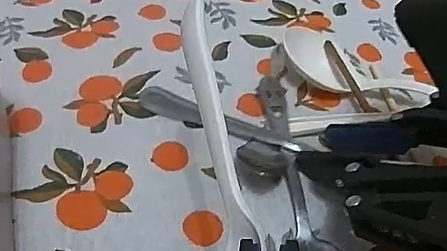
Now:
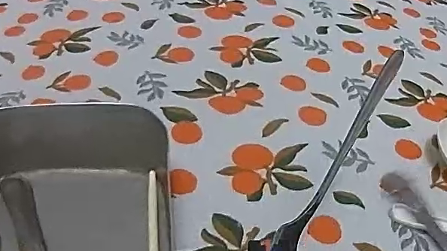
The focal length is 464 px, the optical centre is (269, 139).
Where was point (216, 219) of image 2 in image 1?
[57, 154]
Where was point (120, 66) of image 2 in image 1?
out of view
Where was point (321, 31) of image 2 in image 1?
out of view
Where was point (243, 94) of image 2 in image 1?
[98, 27]
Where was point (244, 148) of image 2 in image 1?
[92, 80]
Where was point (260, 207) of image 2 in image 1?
[103, 138]
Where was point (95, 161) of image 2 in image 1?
out of view
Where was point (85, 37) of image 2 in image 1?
out of view
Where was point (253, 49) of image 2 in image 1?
out of view
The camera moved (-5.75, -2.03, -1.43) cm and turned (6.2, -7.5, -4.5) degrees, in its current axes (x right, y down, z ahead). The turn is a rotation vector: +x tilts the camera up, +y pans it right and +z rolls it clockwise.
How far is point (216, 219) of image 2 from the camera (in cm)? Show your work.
Match in image 1: (57, 154)
Lens distortion: too large to triangulate
Depth by eye ≈ 27.1 cm
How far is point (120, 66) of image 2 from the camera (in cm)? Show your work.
Match in image 1: out of view, so can't triangulate
Depth by eye ≈ 35.8 cm
